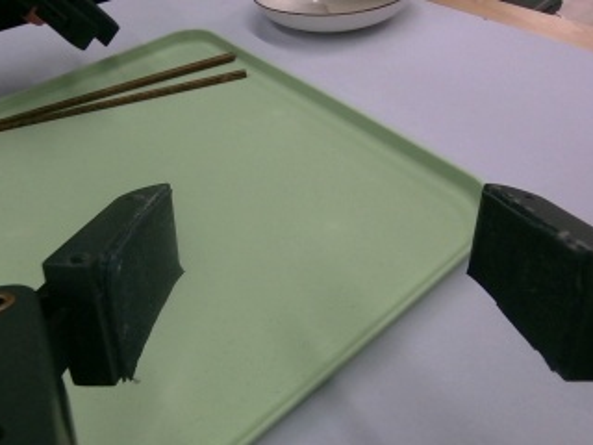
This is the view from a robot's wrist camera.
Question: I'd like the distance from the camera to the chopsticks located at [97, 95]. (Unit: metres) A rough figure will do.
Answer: 0.37 m

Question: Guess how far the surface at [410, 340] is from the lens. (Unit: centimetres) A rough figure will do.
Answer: 19 cm

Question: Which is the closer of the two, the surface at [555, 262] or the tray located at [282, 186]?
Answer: The surface at [555, 262]

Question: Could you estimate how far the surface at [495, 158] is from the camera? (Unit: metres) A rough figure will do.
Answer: 0.27 m

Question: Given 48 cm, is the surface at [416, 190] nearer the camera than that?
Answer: Yep

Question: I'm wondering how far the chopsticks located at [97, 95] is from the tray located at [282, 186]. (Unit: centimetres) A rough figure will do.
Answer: 22 cm

